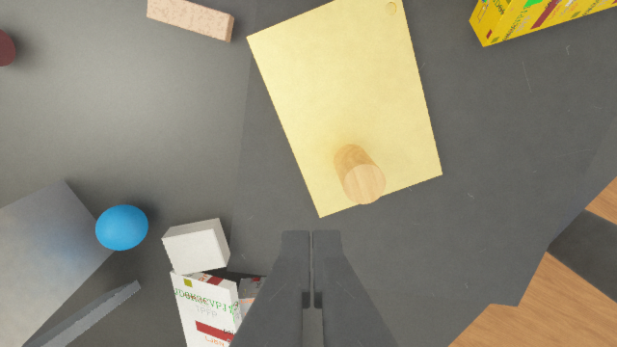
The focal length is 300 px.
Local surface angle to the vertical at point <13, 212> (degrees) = 0
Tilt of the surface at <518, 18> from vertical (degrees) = 37
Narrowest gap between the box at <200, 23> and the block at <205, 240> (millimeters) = 167
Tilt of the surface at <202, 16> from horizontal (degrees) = 0
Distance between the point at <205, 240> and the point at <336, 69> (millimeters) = 199
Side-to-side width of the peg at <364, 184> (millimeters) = 33
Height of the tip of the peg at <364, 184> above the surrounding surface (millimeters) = 62
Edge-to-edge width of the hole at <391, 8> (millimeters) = 10
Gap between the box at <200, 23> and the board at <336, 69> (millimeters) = 14
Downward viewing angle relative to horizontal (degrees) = 70
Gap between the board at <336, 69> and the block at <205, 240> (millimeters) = 97
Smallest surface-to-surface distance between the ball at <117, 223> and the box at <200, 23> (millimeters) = 167
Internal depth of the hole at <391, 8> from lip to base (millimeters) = 3
